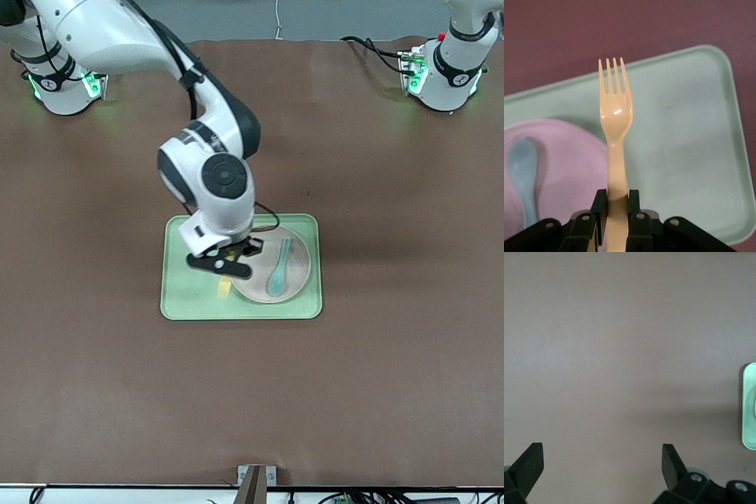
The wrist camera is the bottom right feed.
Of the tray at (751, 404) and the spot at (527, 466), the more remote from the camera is the tray at (751, 404).
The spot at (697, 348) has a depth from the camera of 62.6 cm.
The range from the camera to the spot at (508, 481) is 9.7 cm.
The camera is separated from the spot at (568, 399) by 60.9 cm.
